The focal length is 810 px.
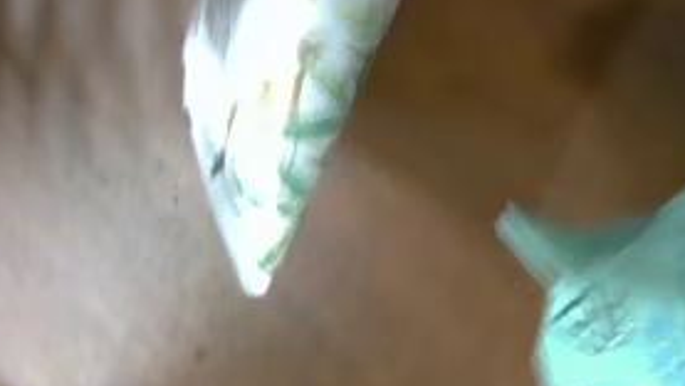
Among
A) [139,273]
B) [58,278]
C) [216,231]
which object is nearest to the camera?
[216,231]

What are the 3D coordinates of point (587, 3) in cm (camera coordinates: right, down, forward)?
(4.6, -3.6, 15.0)

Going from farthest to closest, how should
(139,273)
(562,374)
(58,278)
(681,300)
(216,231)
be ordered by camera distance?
(58,278)
(139,273)
(216,231)
(562,374)
(681,300)

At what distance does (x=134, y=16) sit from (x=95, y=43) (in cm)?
2.1

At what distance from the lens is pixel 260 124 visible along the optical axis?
0.15 m

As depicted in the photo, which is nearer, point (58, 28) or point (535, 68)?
point (535, 68)

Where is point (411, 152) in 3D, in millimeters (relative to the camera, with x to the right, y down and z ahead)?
(16, -9, 181)

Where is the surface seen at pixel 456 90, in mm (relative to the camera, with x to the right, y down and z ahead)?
(24, -22, 171)

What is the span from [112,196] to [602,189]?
0.16 meters

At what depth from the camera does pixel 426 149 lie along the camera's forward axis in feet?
0.58

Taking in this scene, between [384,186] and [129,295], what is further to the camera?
[129,295]

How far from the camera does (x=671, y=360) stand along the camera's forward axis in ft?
0.46

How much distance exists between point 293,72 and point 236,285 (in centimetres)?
9.5

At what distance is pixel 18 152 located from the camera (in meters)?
0.28

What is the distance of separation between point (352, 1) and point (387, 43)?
4.0cm

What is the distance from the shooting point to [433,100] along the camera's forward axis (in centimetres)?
17.5

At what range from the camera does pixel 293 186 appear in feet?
0.51

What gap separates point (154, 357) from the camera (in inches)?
10.06

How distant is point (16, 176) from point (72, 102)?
4.7 cm

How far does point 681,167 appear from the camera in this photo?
14.5 centimetres

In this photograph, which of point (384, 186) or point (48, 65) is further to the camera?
point (48, 65)

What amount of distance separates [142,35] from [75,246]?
0.266 ft

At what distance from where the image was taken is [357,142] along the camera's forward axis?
0.622 ft
